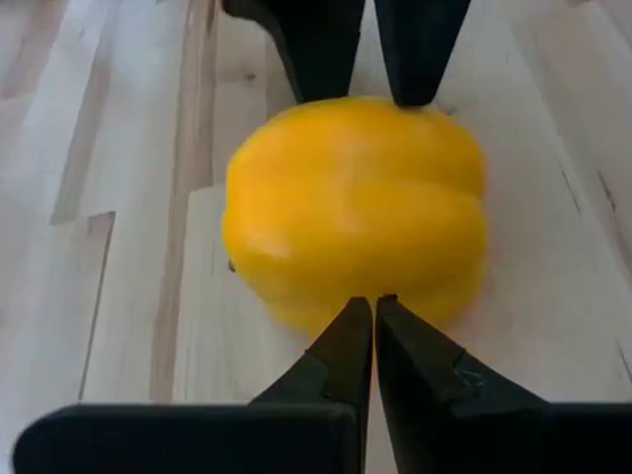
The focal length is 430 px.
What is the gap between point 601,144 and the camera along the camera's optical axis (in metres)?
0.17

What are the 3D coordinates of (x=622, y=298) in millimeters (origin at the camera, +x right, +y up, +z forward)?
(107, -21, 143)

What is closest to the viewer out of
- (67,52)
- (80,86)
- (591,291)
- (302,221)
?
(302,221)

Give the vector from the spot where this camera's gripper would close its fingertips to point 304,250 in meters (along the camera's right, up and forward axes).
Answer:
(-0.018, 0.017, 0.003)

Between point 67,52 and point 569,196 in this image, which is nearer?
point 569,196

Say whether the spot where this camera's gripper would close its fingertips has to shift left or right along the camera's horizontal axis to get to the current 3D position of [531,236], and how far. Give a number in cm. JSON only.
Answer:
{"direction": "right", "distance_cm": 6.9}

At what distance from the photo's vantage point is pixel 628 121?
6.80 inches

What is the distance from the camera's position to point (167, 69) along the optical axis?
28.3 cm

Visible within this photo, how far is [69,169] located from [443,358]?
10.34 inches

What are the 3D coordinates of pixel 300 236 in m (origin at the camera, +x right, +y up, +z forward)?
(-0.004, 0.000, 0.111)

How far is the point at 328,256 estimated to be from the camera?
11.0 centimetres

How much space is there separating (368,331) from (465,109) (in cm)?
15.2

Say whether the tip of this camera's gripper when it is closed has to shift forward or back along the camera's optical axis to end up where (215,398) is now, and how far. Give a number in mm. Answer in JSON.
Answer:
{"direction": "forward", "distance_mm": 60}

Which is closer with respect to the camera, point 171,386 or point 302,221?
point 302,221

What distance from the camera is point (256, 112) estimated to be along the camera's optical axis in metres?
0.24

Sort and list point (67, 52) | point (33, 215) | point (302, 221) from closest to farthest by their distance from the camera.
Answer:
point (302, 221) < point (33, 215) < point (67, 52)

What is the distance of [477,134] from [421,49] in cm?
9.0

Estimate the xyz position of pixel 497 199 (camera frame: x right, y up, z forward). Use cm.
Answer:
(7.5, 1.6, 17.3)

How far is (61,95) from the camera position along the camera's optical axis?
0.30 m

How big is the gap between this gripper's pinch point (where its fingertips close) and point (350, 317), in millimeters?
19

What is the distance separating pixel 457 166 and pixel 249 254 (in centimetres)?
6.1

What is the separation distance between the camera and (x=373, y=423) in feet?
0.48

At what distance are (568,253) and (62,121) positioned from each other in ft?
1.00

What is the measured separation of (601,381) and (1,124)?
0.38 meters

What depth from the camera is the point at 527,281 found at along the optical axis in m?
0.15

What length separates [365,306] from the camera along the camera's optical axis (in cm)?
9.9
